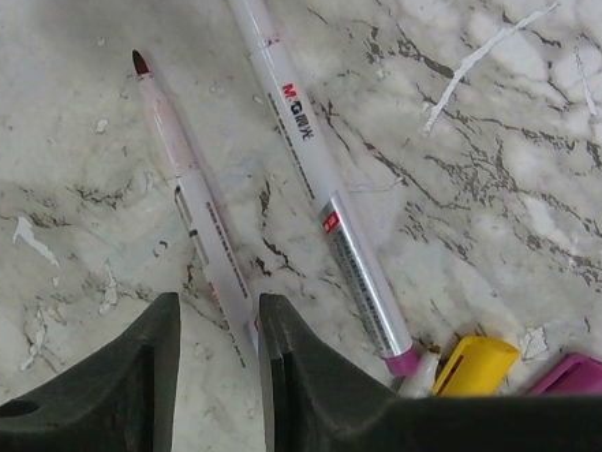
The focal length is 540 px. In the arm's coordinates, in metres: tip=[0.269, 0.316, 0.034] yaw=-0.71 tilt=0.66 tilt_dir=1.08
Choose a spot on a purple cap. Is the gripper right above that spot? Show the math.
Purple cap: pixel (579, 373)
Going straight down, the gripper lands at: (224, 291)
Gap right in the image ≈ 0.101 m
Gap up in the image ≈ -0.020 m
Image right, in the arm's axes = (cos(yaw), sin(yaw)) = (cos(-0.71), sin(-0.71)) = (0.758, -0.652)
Image up, in the arm's axes = (-sin(yaw), cos(yaw)) = (0.652, 0.758)
Move = gap right * image right + gap up * image up = 0.101 * (0.758, -0.652) + (-0.020) * (0.652, 0.758) = (0.064, -0.081) m
Target = tip + move = (0.269, 0.316) + (0.064, -0.081) = (0.333, 0.235) m
Length of the move = sqrt(0.064^2 + (-0.081)^2) = 0.103 m
Lined up (within 0.02 m)? 0.103 >= 0.02, so no
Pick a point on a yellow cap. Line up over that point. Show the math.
Yellow cap: pixel (479, 362)
Going straight down, the gripper lands at: (224, 291)
Gap right in the image ≈ 0.073 m
Gap up in the image ≈ -0.018 m
Image right, in the arm's axes = (cos(yaw), sin(yaw)) = (cos(-0.71), sin(-0.71)) = (0.758, -0.652)
Image up, in the arm's axes = (-sin(yaw), cos(yaw)) = (0.652, 0.758)
Move = gap right * image right + gap up * image up = 0.073 * (0.758, -0.652) + (-0.018) * (0.652, 0.758) = (0.044, -0.061) m
Target = tip + move = (0.269, 0.316) + (0.044, -0.061) = (0.313, 0.255) m
Length of the move = sqrt(0.044^2 + (-0.061)^2) = 0.075 m
Lined up already (within 0.02 m)? 0.075 >= 0.02, so no
